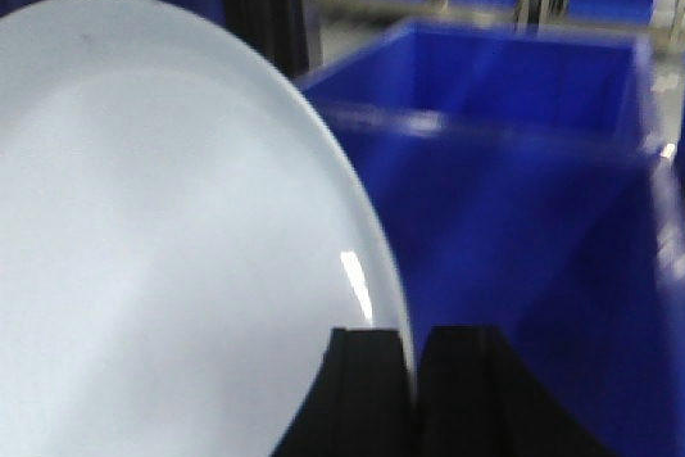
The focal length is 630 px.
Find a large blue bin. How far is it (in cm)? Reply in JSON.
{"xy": [548, 84], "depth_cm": 91.2}
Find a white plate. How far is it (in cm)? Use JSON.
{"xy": [193, 238], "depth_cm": 17.3}
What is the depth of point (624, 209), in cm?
46.6
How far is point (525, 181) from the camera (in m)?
0.489
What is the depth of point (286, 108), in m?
0.155
